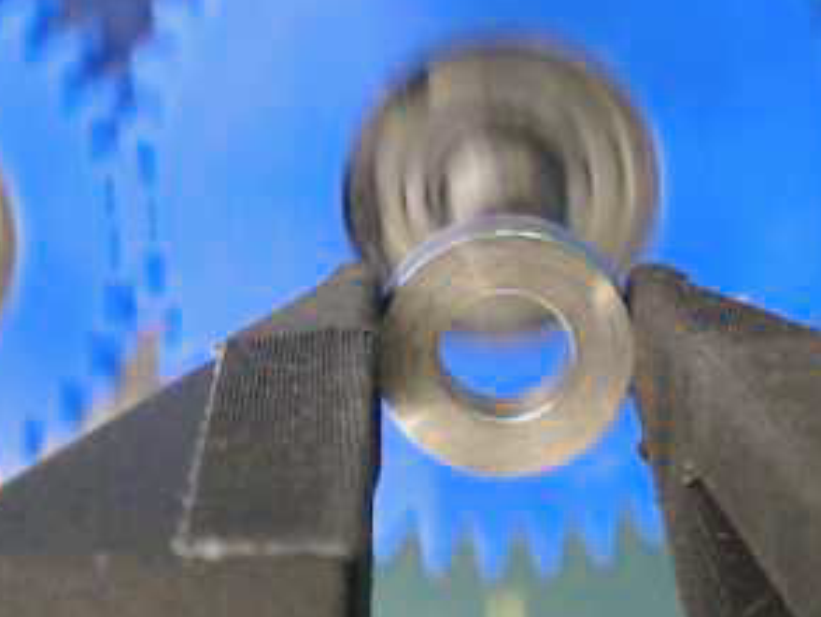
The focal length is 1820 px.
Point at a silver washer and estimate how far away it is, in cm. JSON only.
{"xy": [488, 262], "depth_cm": 16.4}
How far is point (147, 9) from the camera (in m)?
0.235
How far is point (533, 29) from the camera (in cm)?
19.6
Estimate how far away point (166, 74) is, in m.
0.197
